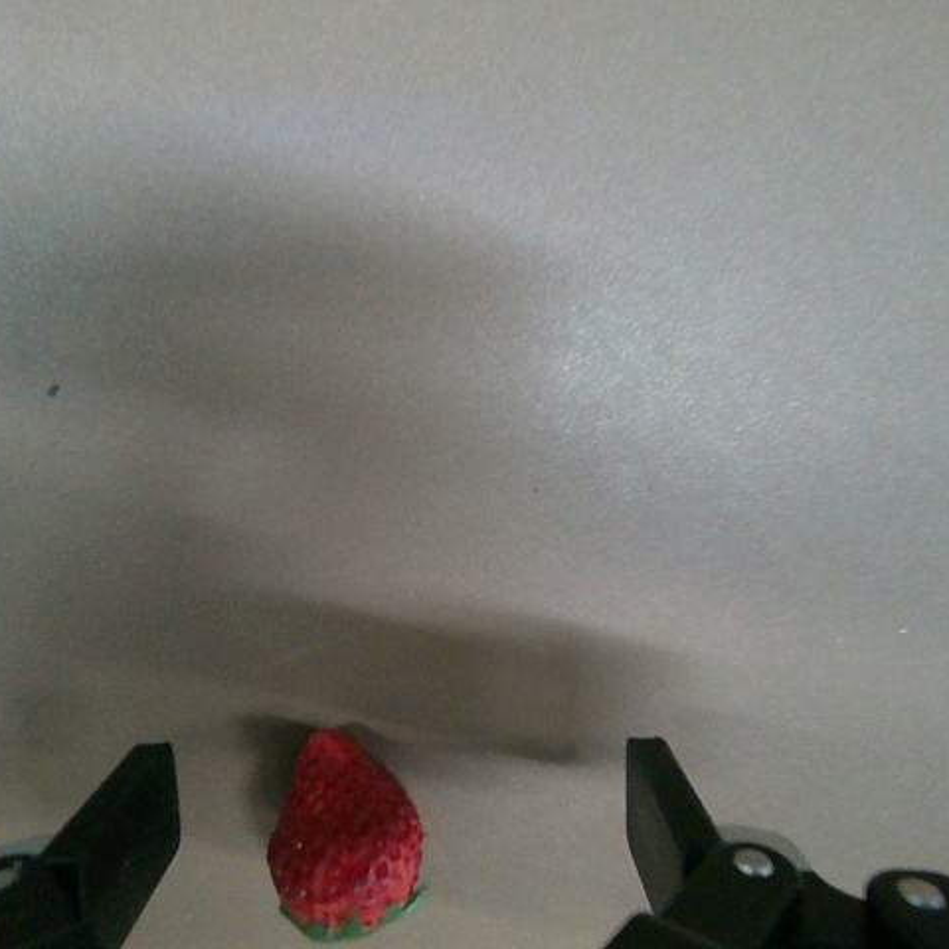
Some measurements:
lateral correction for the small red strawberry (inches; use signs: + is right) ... -0.4
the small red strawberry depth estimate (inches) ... 5.7
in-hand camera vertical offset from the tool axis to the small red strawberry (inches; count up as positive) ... -0.3
